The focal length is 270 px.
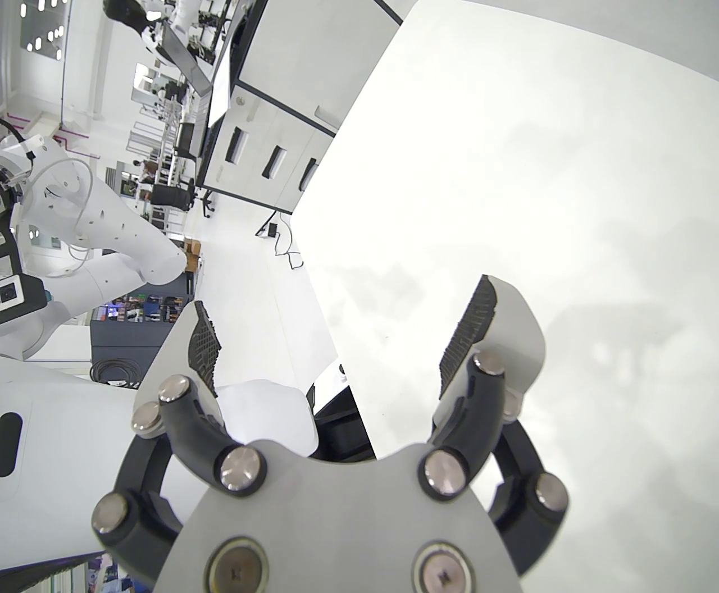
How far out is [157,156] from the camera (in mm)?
4775

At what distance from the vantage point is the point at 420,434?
0.388 metres

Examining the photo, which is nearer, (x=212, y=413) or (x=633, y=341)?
(x=212, y=413)

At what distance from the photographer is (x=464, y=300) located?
1.194 ft

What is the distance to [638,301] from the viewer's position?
230 mm

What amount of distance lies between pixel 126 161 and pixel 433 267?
6.639 m

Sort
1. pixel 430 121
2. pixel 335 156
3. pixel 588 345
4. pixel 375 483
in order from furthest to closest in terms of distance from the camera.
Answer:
pixel 335 156
pixel 430 121
pixel 588 345
pixel 375 483

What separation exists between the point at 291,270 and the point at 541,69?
2.001 metres

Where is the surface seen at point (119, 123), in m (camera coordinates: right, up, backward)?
(-4.177, 2.959, -4.583)

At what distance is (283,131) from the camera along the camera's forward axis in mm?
848

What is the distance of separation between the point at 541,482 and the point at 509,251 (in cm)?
31.4

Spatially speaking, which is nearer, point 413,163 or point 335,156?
point 413,163

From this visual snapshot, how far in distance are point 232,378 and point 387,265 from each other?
288.1 cm

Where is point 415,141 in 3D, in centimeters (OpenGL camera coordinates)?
(11.3, 25.4, -46.6)

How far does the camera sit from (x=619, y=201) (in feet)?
0.816

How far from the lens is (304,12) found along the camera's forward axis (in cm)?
62.8

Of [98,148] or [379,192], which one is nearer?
[379,192]

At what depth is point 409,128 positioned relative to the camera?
0.480 m

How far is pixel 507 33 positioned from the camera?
356mm

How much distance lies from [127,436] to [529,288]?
1.853ft

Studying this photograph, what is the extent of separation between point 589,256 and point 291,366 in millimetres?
1965

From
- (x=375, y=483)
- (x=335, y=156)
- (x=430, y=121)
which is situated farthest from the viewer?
(x=335, y=156)

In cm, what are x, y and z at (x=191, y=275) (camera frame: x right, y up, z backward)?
(-245.3, 16.9, -411.2)
